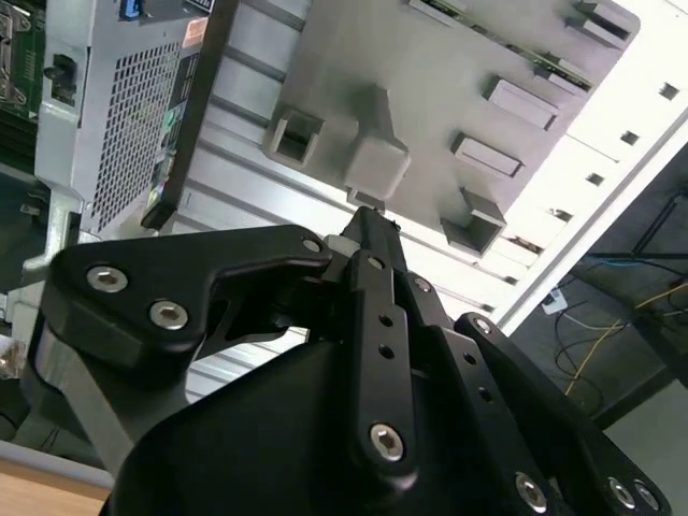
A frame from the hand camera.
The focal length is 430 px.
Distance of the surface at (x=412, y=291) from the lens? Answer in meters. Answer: 0.121 meters
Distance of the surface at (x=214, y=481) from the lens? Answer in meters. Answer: 0.054 meters
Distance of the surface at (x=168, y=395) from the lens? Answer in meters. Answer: 0.071 meters
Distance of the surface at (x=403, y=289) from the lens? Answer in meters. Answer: 0.124 meters
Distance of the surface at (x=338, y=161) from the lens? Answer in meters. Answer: 0.356 meters
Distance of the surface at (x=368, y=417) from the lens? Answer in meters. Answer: 0.066 meters
